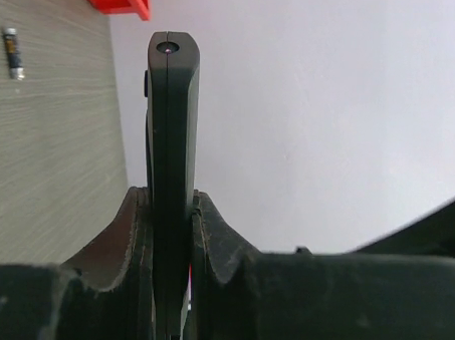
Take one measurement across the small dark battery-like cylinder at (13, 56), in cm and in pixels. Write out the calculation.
Real span ≈ 4.3 cm
Endpoints: (8, 28), (18, 79)
Span in the image = √((18 - 8)² + (79 - 28)²) = 52 px
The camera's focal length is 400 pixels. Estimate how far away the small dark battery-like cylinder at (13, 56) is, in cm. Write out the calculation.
Distance = focal length × real span / span in the image = 400 × 4.3 / 52 = 33.1 cm
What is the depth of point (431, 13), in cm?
69.6
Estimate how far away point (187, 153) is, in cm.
10.2
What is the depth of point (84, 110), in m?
0.524
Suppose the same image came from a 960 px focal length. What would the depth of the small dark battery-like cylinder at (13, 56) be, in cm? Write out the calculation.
Distance = focal length × real span / span in the image = 960 × 4.3 / 52 = 79.4 cm
